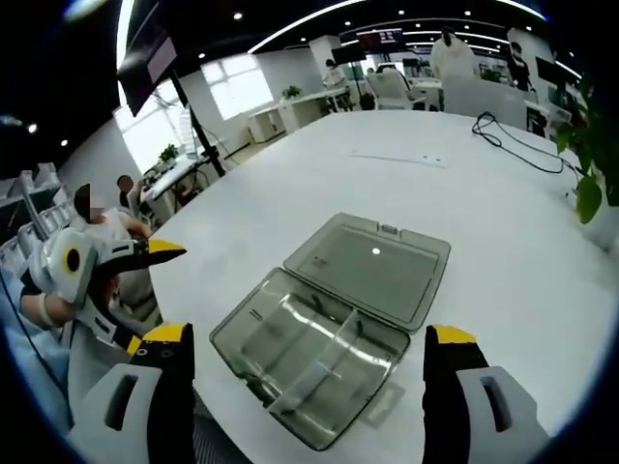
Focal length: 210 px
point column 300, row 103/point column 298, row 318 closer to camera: Point column 298, row 318
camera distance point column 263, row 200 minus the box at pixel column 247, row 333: 248 millimetres
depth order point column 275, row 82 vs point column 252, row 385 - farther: Point column 275, row 82
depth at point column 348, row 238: 255 millimetres
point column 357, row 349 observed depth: 174 millimetres
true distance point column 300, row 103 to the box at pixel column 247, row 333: 4059 millimetres
